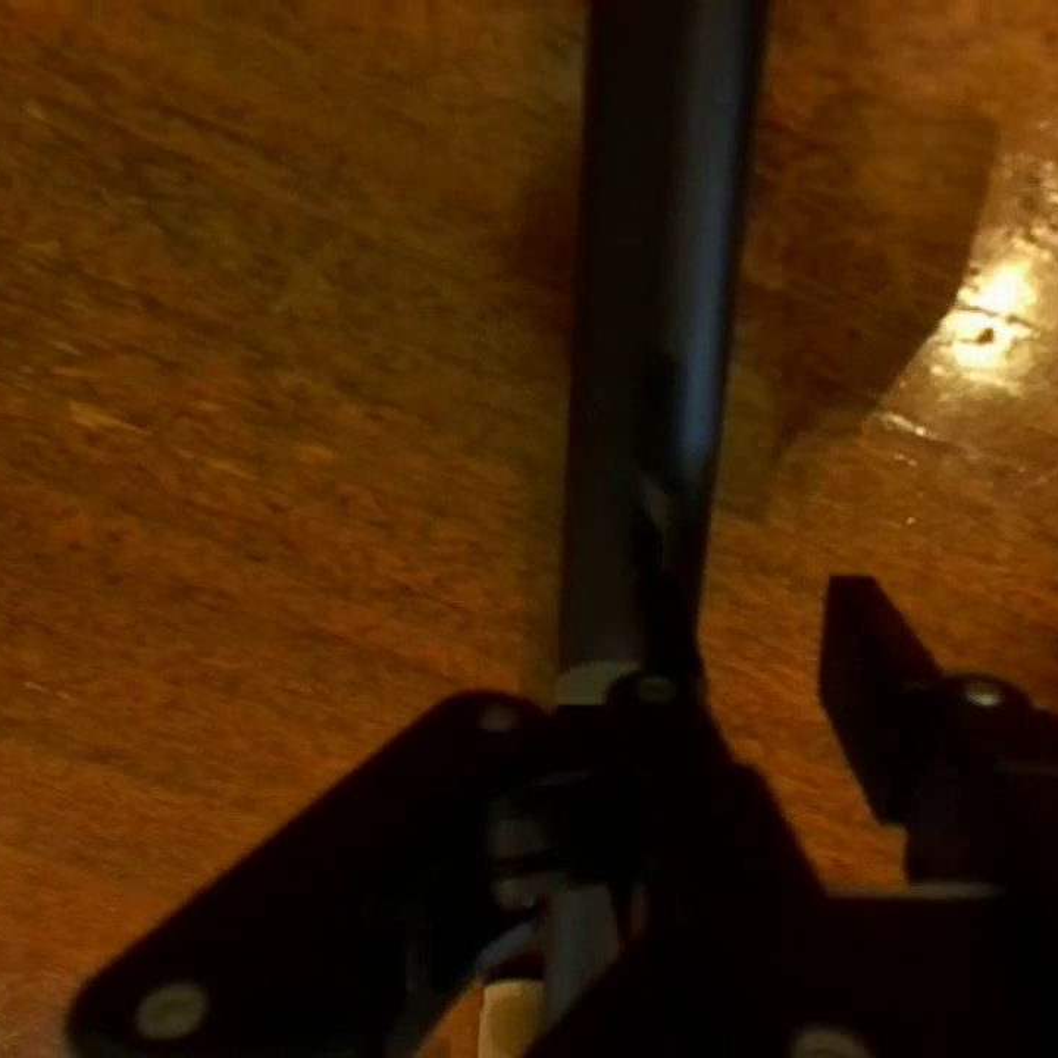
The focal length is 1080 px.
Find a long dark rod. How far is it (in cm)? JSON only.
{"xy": [673, 49], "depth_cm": 12.9}
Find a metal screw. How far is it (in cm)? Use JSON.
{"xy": [171, 1011], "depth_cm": 8.0}
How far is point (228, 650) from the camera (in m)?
0.23
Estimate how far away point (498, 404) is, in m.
0.19
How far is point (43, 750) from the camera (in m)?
0.24
